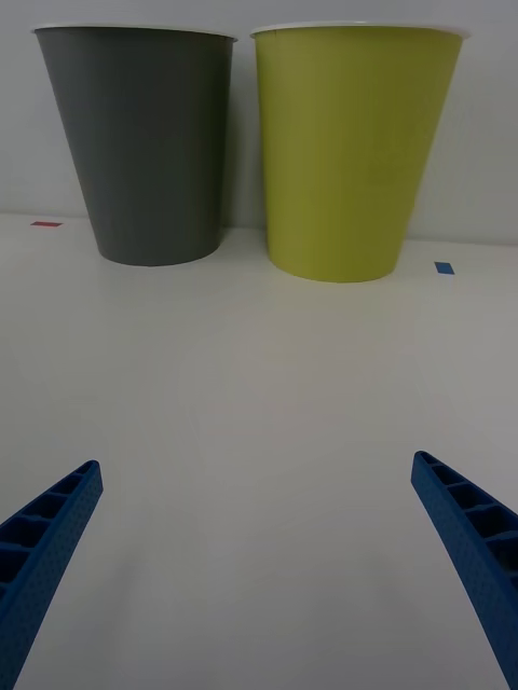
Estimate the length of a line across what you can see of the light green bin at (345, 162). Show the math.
True span ≈ 23.2 cm
Edge pixels: (357, 25), (357, 281)
Apparent span = 281 − 25 = 256 px
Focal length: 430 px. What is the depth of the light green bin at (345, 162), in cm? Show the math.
Depth = focal length × true span / apparent span = 430 × 23.2 / 256 = 39.0 cm
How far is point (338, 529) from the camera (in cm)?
21.5
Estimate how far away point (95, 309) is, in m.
0.408
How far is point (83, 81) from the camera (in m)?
0.385
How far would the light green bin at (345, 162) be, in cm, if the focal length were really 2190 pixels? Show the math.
Depth = focal length × true span / apparent span = 2190 × 23.2 / 256 = 198.5 cm
